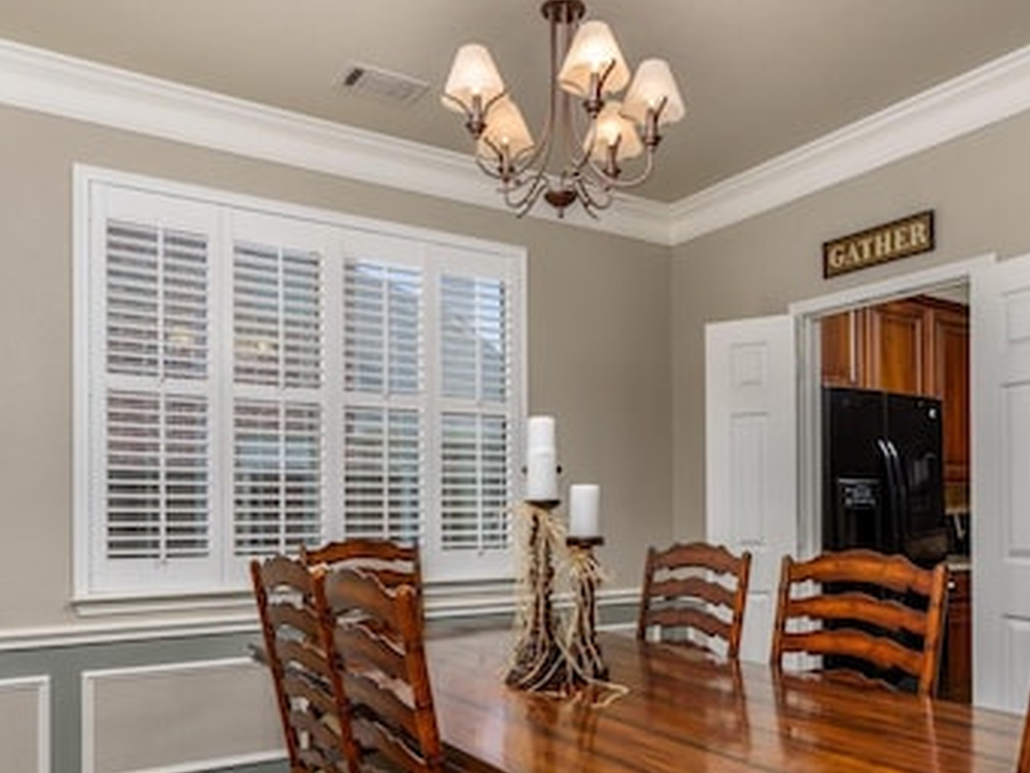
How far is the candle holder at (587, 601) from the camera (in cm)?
205.3
